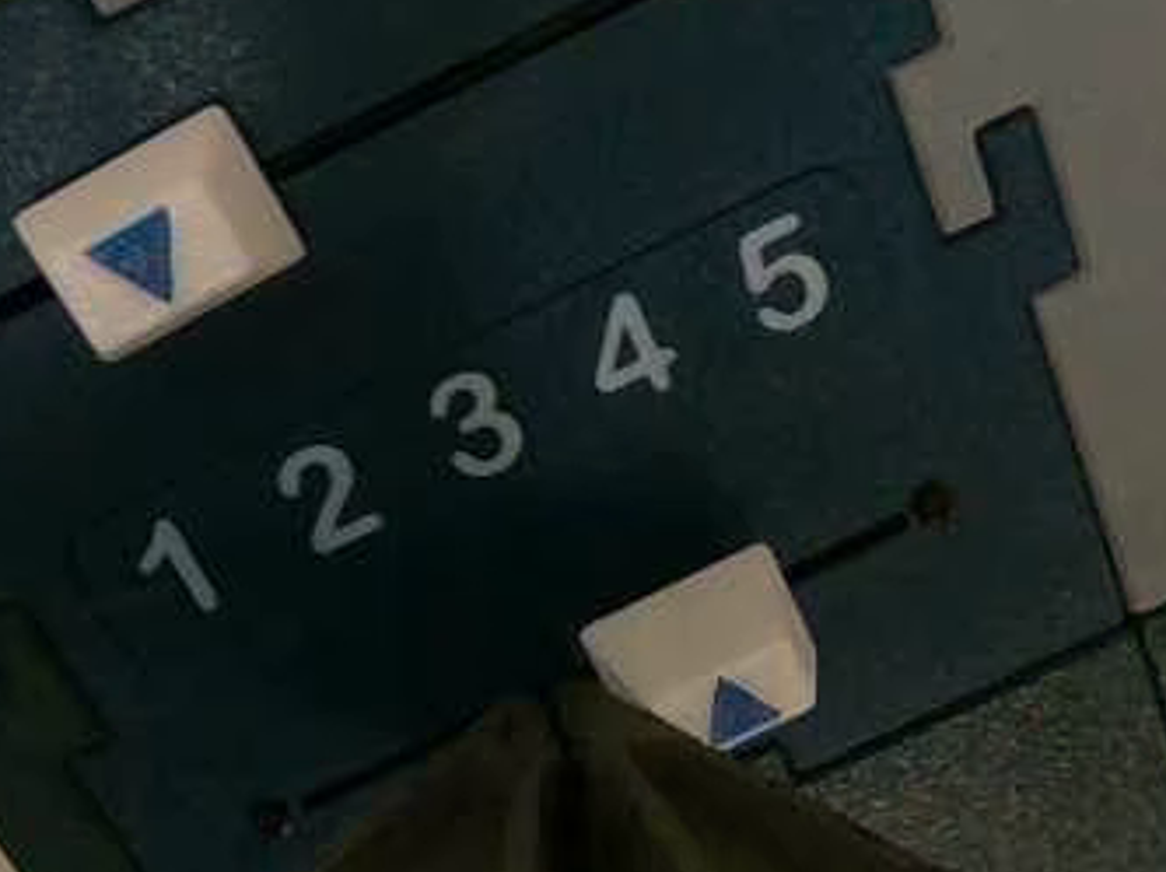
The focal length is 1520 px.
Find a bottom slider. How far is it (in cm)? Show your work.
Position in the image: (705, 649)
Endpoints: (671, 586), (749, 743)
Size in the image = √((749 − 671)² + (743 − 586)²) = 175 px
True size ≈ 1.6 cm
Depth = focal length × true size / size in the image = 1520 × 1.6 / 175 = 13.9 cm
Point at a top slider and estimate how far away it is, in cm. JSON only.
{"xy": [155, 267], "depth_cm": 11.3}
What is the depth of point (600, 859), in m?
0.116
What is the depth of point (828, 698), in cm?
15.0
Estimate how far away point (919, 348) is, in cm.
13.8
